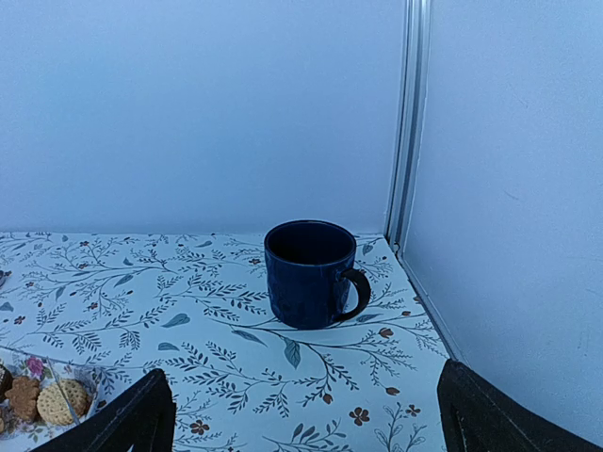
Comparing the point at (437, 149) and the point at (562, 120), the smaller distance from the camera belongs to the point at (562, 120).
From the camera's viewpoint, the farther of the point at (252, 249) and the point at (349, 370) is the point at (252, 249).
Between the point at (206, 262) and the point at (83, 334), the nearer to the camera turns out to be the point at (83, 334).
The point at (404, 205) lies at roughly 0.504 m from the camera.
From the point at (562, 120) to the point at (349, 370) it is 0.280 m.
